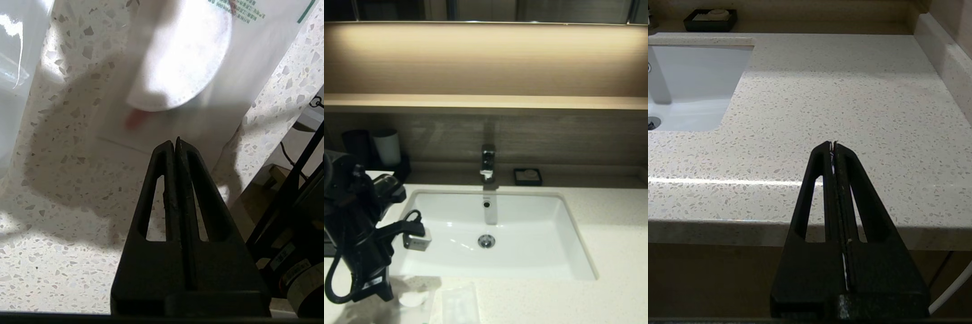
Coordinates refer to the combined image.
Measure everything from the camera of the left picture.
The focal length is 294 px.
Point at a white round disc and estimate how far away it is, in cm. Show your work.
Position in the image: (184, 58)
Edge pixels: (148, 43), (217, 70)
Size in the image = √((217 - 148)² + (70 - 43)²) = 74 px
Physical size ≈ 3.2 cm
Distance from the camera = focal length × physical size / size in the image = 294 × 3.2 / 74 = 12.7 cm
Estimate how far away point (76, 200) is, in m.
0.162
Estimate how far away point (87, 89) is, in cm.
13.0
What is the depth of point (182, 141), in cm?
12.7
